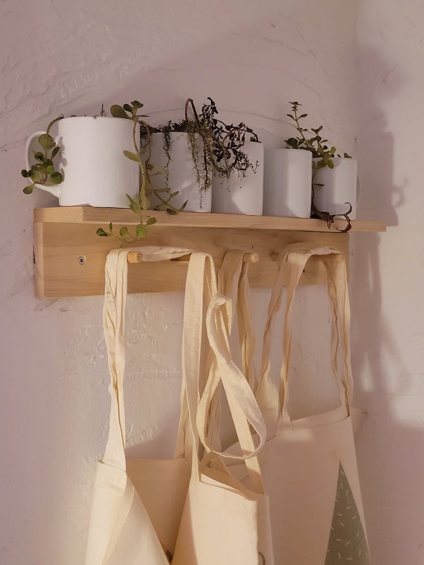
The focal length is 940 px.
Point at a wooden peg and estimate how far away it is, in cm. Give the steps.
Position in the image: (139, 255)
Edges: (126, 256), (189, 259)
Span in pixels = √((189 - 126)² + (259 - 256)²) = 63 px
Real span ≈ 7.1 cm
Distance from the camera = focal length × real span / span in pixels = 940 × 7.1 / 63 = 105.9 cm
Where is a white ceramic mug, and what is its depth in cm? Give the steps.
Position in the image: (92, 161)
Edges: (33, 133), (138, 184)
Span in pixels = √((138 - 33)² + (184 - 133)²) = 117 px
Real span ≈ 12.6 cm
Distance from the camera = focal length × real span / span in pixels = 940 × 12.6 / 117 = 101.2 cm
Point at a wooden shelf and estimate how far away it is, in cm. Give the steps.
Position in the image: (175, 231)
Edges: (37, 251), (384, 229)
Span in pixels = √((384 - 37)² + (251 - 229)²) = 348 px
Real span ≈ 41.6 cm
Distance from the camera = focal length × real span / span in pixels = 940 × 41.6 / 348 = 112.4 cm
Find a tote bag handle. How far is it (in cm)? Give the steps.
Position in the image: (118, 339)
Edges: (109, 463), (132, 248)
Span in pixels = √((132 - 109)² + (463 - 248)²) = 216 px
Real span ≈ 24.7 cm
Distance from the camera = focal length × real span / span in pixels = 940 × 24.7 / 216 = 107.5 cm
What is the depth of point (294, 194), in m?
1.224
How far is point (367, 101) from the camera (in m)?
1.457
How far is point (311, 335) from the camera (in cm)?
142.2
